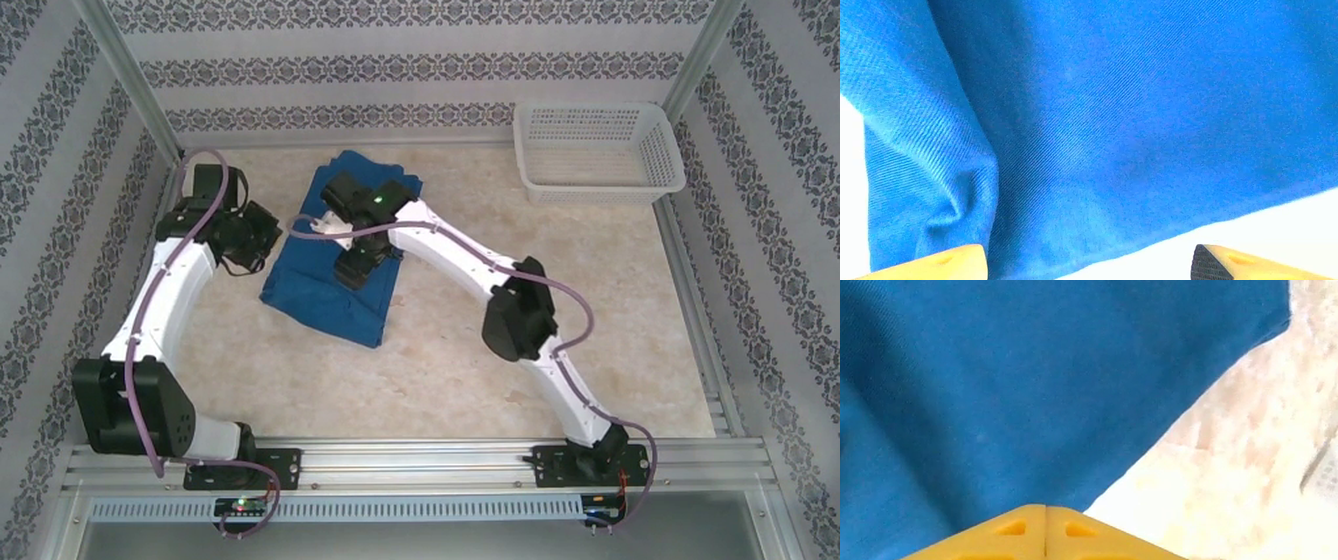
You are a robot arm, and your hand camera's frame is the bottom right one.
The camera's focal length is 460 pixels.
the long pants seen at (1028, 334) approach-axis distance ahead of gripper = 7.5 in
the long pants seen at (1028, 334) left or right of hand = left
